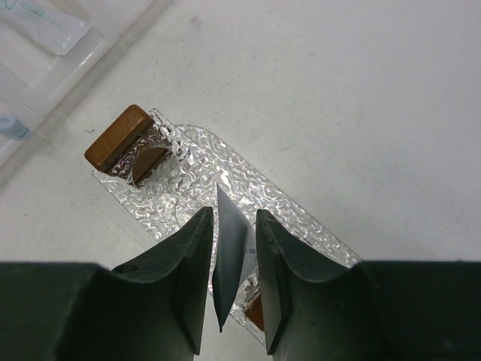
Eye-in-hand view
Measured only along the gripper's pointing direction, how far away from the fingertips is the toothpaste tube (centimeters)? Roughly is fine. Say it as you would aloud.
Twenty-three centimetres.

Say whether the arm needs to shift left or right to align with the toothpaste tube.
Left.

